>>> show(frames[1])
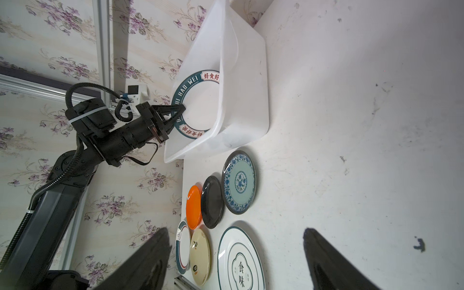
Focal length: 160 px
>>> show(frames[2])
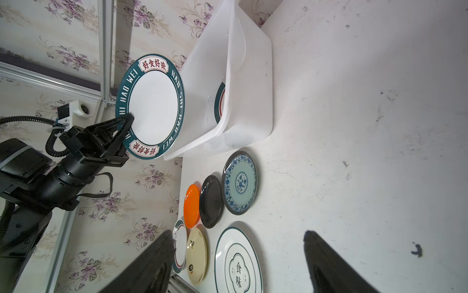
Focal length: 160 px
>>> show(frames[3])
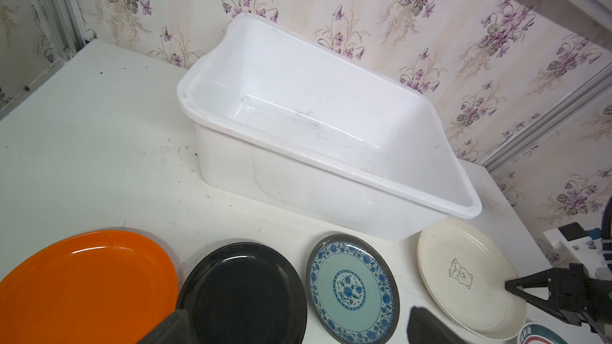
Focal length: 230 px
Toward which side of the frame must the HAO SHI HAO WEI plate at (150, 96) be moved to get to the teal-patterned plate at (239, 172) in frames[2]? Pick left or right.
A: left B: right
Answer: B: right
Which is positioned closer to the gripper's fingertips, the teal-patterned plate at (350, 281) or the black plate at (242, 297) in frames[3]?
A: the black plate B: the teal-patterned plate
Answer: A: the black plate
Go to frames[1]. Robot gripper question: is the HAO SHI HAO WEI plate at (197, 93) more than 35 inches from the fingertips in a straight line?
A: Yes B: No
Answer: B: No
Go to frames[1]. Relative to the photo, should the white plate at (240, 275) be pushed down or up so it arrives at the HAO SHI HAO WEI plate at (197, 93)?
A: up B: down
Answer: A: up
